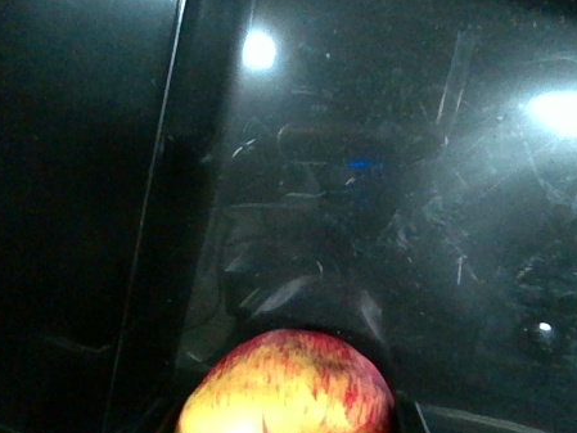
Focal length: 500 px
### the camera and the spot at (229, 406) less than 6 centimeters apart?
No.

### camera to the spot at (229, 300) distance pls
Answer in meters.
0.186 meters.

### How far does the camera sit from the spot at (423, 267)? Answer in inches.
6.7 inches.

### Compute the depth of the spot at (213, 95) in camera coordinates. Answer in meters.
0.176 meters.

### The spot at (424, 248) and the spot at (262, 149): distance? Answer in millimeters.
66 millimeters.

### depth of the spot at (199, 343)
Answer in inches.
7.5 inches.

